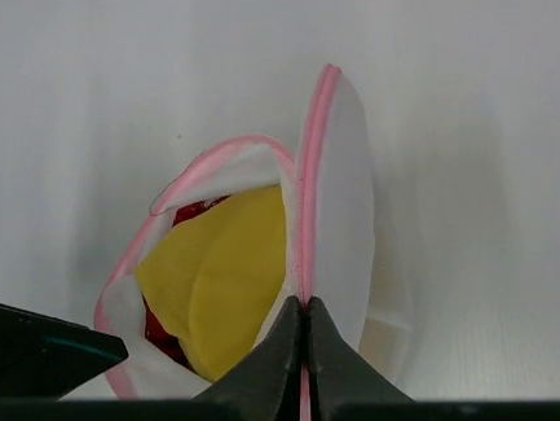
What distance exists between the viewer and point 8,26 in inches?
19.69

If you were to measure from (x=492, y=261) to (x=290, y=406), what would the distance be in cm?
28.4

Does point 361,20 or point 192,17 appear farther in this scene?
point 192,17

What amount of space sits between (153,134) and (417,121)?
21.1 cm

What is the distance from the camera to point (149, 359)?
29.9cm

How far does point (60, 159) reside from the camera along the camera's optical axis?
0.45 metres

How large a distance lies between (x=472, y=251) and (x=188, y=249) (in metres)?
0.18

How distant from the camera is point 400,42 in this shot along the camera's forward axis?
0.38 metres

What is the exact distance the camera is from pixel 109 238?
414 mm

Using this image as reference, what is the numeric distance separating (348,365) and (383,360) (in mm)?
252

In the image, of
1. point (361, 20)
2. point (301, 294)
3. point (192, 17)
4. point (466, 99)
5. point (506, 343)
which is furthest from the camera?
point (192, 17)

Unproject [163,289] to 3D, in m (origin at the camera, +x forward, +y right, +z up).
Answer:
(0.299, -0.068, -0.046)

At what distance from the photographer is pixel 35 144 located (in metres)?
0.46

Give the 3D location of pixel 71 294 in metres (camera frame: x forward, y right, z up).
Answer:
(0.412, -0.167, -0.068)

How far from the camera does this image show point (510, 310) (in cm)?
31.3

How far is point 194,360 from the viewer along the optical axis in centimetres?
29.2

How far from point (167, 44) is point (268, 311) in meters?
0.26

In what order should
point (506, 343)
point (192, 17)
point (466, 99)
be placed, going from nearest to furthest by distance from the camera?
point (506, 343)
point (466, 99)
point (192, 17)

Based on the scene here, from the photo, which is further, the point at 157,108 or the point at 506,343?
the point at 157,108

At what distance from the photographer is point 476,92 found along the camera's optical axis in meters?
0.35

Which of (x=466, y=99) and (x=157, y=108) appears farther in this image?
(x=157, y=108)

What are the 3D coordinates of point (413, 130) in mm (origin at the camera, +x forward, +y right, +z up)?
(361, 96, 57)

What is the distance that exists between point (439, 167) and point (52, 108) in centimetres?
33.6
